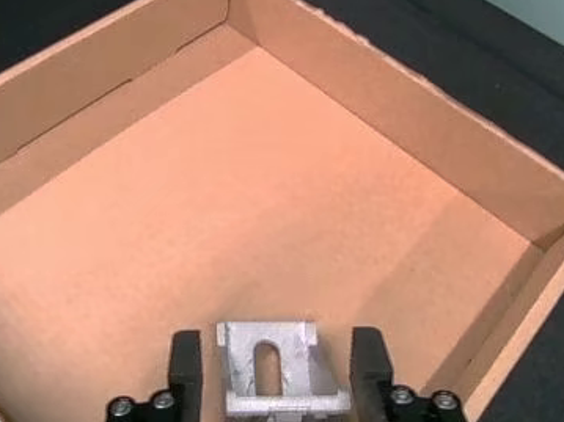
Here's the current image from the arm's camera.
Input: point (167,10) further than 0.62 m from cam
(1) Yes
(2) No
Output: 2
Input: Can you see whether point (347,225) or point (434,65) is farther from the camera?
(1) point (347,225)
(2) point (434,65)
Output: 2
Input: Point (399,228) and point (307,350): which is further from the camera?
(1) point (307,350)
(2) point (399,228)
Output: 2
